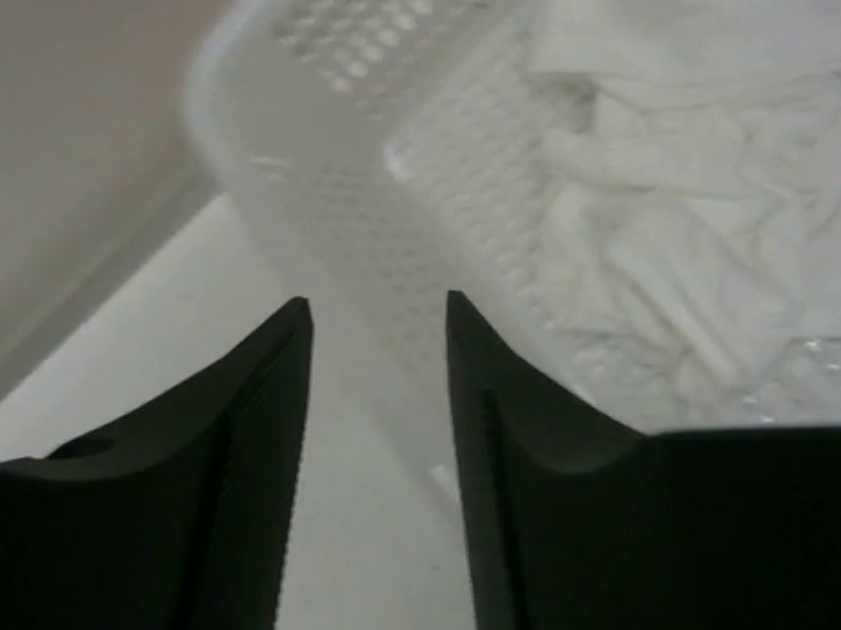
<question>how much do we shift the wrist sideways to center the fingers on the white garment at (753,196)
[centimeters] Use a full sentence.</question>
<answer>The off-center distance of the white garment at (753,196) from the gripper centerline is 14.9 centimeters right.</answer>
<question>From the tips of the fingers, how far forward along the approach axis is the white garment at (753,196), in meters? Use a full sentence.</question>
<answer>The fingertips would draw level with the white garment at (753,196) after a forward move of 0.108 meters.</answer>
